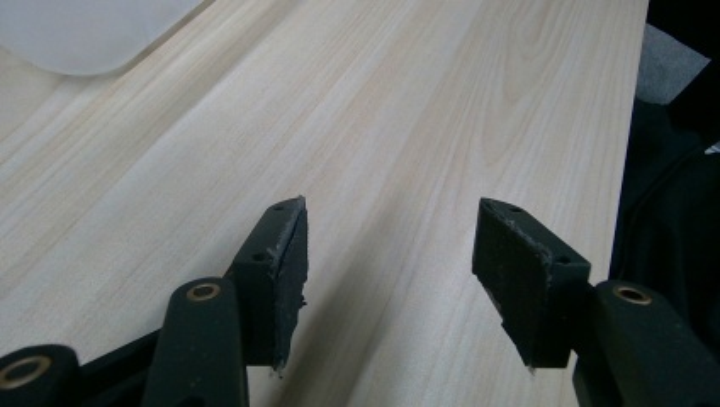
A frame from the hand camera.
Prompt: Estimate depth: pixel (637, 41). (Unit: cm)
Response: 23.9cm

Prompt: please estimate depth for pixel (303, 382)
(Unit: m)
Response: 0.118m

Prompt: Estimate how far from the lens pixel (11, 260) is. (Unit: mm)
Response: 112mm

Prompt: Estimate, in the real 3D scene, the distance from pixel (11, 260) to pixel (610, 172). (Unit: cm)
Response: 24.8cm

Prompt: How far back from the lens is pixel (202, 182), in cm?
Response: 13.5cm

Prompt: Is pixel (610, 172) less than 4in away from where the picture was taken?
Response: No

